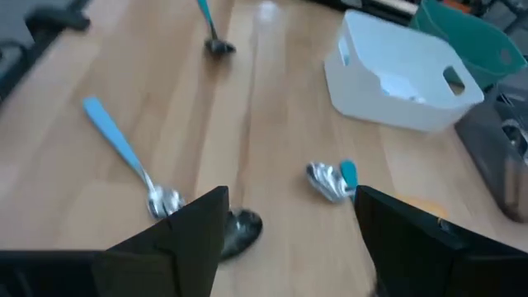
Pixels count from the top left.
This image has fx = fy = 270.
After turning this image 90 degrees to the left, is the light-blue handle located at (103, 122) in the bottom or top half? bottom
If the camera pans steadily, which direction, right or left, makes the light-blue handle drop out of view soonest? right
